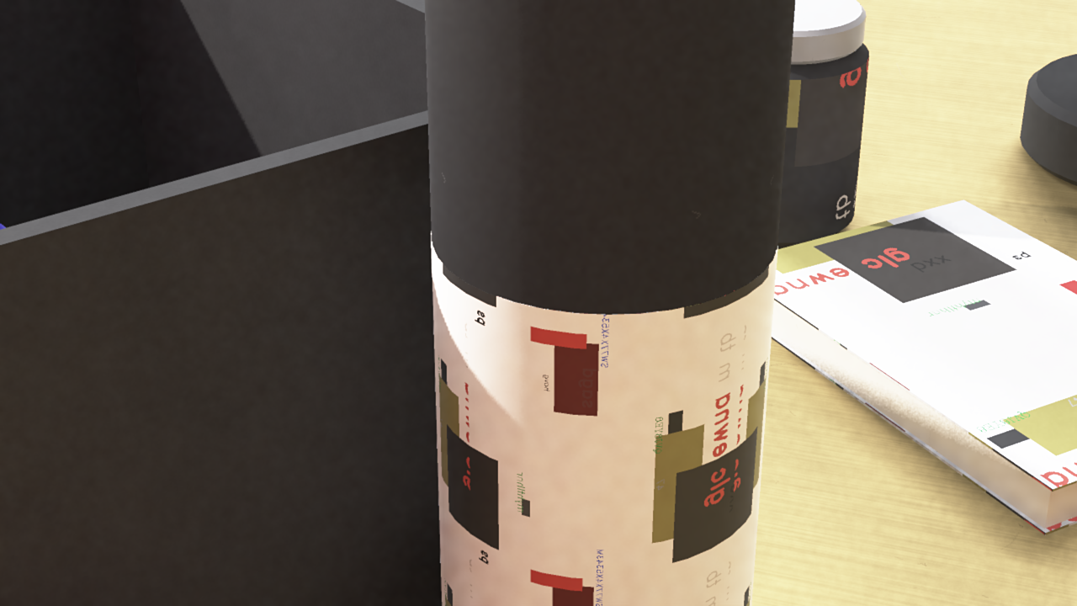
Distance from camera: which is greater, pixel 214,552 or pixel 742,8?
(a) pixel 214,552
(b) pixel 742,8
(a)

If you measured straight from pixel 70,450 to pixel 742,8 with a ruler, what would you get?
(a) 199 mm
(b) 93 mm
(c) 64 mm
(d) 136 mm
(a)

Tell me how far into the scene pixel 650,441 sits, measured from the camera.
(a) 428 mm
(b) 164 mm
(c) 265 mm
(a)

Could you estimate how far pixel 1071,302 is from the camera?
(a) 706 mm
(b) 1061 mm
(a)

Say how far pixel 214,552 is from pixel 650,441.
(a) 68 mm
(b) 260 mm
(c) 507 mm
(d) 133 mm
(d)

Depth to pixel 623,119, please.
(a) 203 mm
(b) 387 mm
(b)

Pixel 623,119 from pixel 732,265, distance?
(a) 94 mm
(b) 27 mm
(c) 51 mm
(c)

I want to know how far pixel 732,265 is from the camera.
(a) 417 mm
(b) 200 mm
(a)

